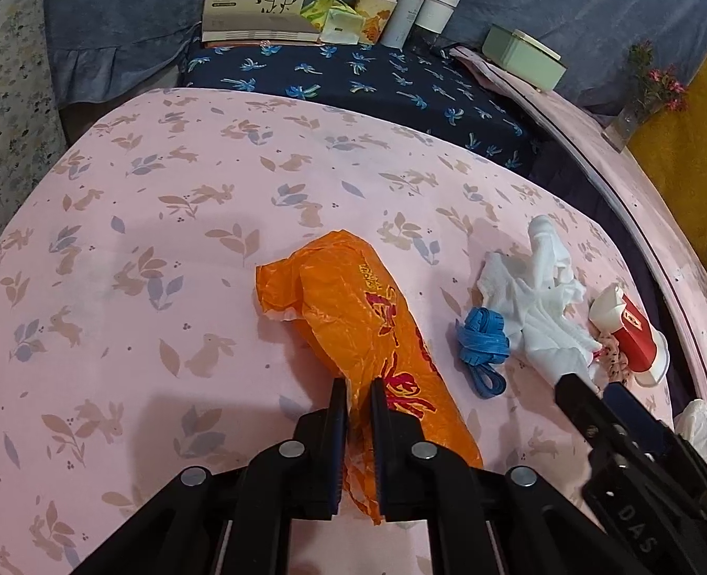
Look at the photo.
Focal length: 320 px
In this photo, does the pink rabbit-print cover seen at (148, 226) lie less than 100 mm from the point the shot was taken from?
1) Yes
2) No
2

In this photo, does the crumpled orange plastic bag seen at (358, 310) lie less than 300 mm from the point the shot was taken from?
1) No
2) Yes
2

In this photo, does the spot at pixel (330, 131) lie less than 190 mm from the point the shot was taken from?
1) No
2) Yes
1

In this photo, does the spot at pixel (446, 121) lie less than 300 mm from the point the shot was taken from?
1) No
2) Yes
1

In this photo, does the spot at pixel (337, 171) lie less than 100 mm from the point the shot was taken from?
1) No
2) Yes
1

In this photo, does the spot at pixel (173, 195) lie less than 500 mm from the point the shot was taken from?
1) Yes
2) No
1

